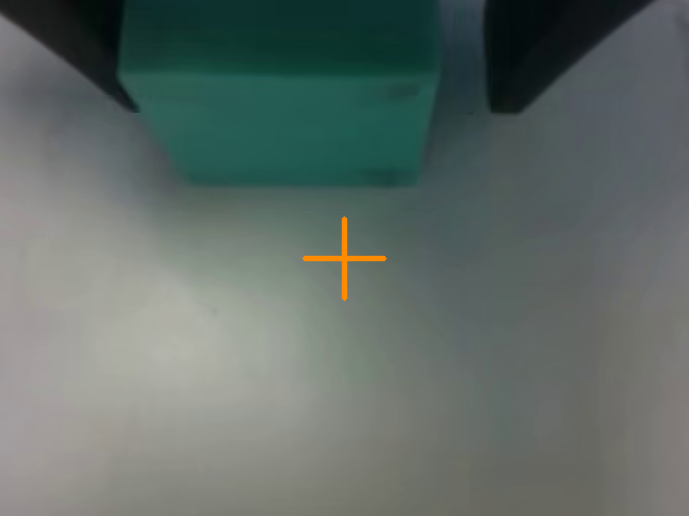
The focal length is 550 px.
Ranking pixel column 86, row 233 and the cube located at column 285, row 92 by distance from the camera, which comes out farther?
Pixel column 86, row 233.
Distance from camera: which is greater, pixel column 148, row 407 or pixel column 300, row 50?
Pixel column 148, row 407.
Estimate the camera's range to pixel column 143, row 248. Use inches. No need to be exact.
Approximately 5 inches.
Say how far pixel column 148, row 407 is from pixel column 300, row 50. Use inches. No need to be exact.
Approximately 3 inches.
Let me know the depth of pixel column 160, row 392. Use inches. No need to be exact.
Approximately 4 inches.
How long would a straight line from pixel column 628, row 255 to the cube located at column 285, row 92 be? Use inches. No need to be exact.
Approximately 3 inches.
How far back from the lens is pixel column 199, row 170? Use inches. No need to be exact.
Approximately 5 inches.
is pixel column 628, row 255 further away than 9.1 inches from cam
No.
